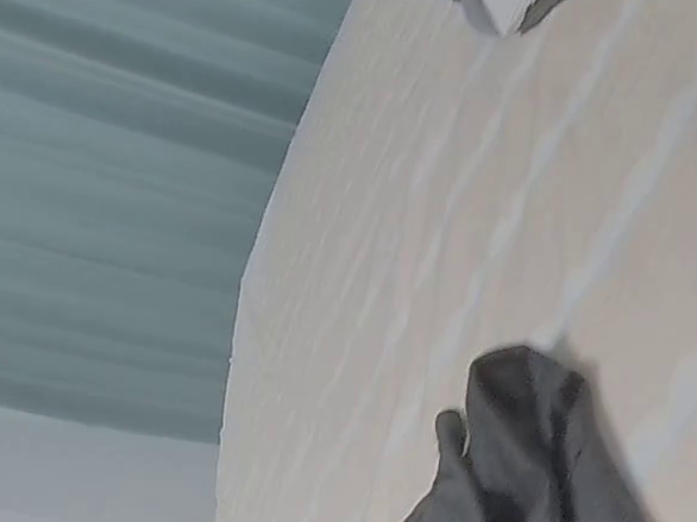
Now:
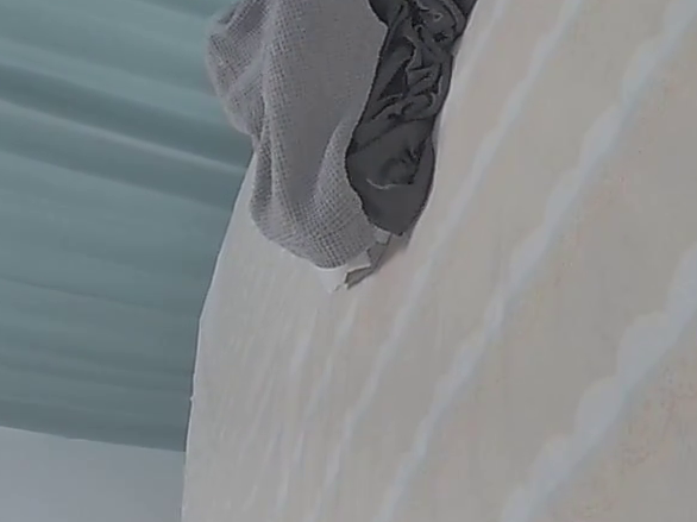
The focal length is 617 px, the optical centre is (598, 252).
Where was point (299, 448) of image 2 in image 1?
[431, 255]
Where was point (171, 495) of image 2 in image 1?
[201, 472]
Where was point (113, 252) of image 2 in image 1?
[150, 219]
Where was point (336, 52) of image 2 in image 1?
out of view
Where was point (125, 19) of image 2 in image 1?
out of view
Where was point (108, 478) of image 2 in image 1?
[131, 468]
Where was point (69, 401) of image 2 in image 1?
[94, 384]
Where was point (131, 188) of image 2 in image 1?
[173, 148]
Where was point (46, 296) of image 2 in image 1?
[76, 267]
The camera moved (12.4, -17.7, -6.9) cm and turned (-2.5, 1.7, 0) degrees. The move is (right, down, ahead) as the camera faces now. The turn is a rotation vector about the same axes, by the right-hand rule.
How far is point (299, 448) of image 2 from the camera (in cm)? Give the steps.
Match in image 1: (431, 255)
Lens distortion: too large to triangulate
Depth: about 46.5 cm
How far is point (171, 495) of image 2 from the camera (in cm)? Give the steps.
Match in image 1: (201, 472)
Lens distortion: too large to triangulate
Depth: about 227.1 cm
